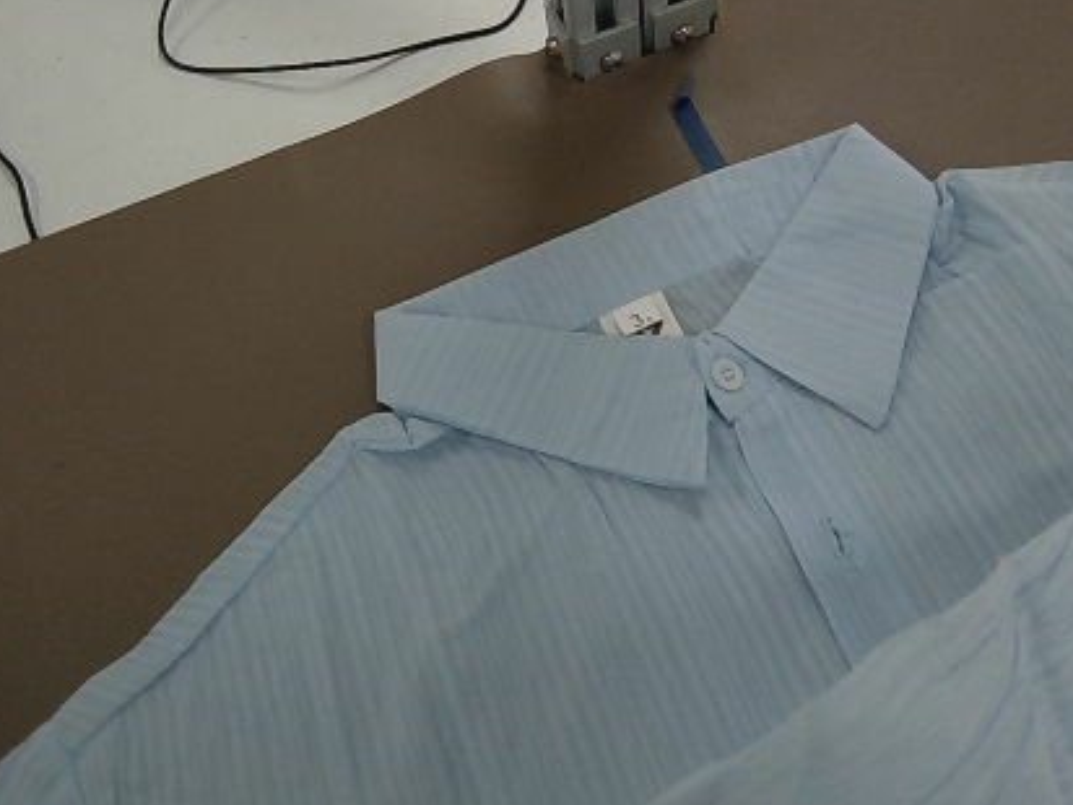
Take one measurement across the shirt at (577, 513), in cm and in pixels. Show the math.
Real size ≈ 19.4 cm
Edges: (443, 288), (723, 756)
Apparent size = √((723 - 443)² + (756 - 288)²) = 545 px
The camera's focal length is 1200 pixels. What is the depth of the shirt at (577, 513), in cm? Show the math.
Distance from the camera = focal length × real size / apparent size = 1200 × 19.4 / 545 = 42.7 cm
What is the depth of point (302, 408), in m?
0.447
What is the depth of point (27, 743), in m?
0.386
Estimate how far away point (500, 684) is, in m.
0.373
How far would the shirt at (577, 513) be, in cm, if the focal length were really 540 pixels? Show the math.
Distance from the camera = focal length × real size / apparent size = 540 × 19.4 / 545 = 19.2 cm
